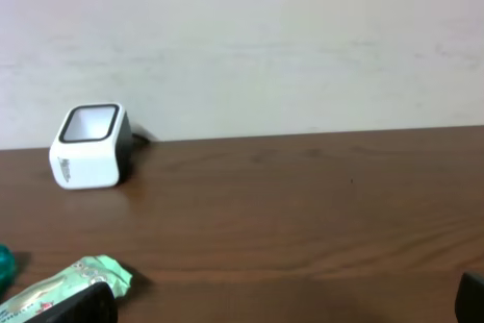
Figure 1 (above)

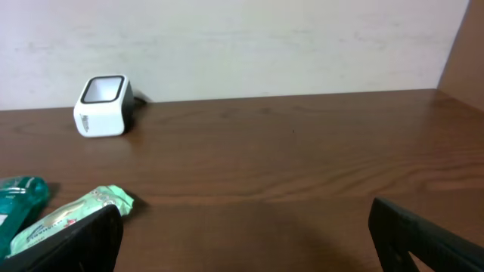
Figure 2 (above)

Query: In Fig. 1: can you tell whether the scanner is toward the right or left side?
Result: Left
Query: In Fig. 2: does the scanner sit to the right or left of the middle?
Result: Left
